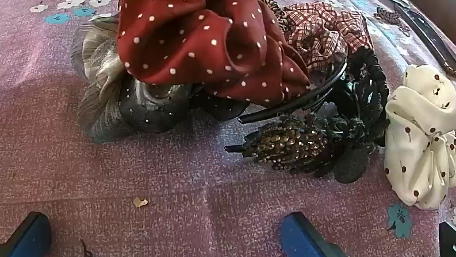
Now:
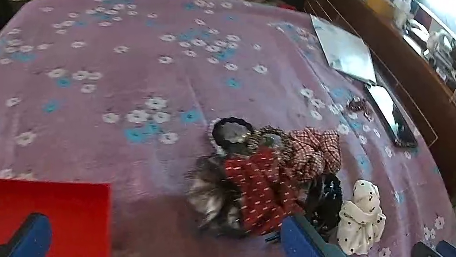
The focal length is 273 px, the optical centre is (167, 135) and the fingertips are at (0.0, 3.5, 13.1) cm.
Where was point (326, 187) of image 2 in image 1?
[354, 76]
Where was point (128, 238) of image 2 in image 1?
out of view
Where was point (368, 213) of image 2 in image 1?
[441, 110]
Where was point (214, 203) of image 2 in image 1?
[109, 59]
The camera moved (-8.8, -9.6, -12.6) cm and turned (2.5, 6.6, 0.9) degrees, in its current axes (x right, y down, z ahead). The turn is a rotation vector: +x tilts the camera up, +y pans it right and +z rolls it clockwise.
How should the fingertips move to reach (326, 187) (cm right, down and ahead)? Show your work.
Same point in image 1: (354, 76)
Lens distortion: too large to triangulate
Depth by eye ≈ 27.1 cm
Right of the camera ≈ 18.3 cm
Down from the camera ≈ 5.9 cm
Offset = (right, down, depth) - fingertips = (18.3, 5.9, 27.1) - (0.0, 3.5, 13.1) = (18.3, 2.4, 14.0) cm
Is that point where the fingertips would close? no
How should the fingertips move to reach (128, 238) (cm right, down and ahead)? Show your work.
Same point in image 1: out of view, so can't triangulate
Depth by eye ≈ 25.5 cm
Right of the camera ≈ -3.9 cm
Down from the camera ≈ 10.1 cm
Offset = (right, down, depth) - fingertips = (-3.9, 10.1, 25.5) - (0.0, 3.5, 13.1) = (-3.9, 6.6, 12.4) cm
Is that point where the fingertips would close? no
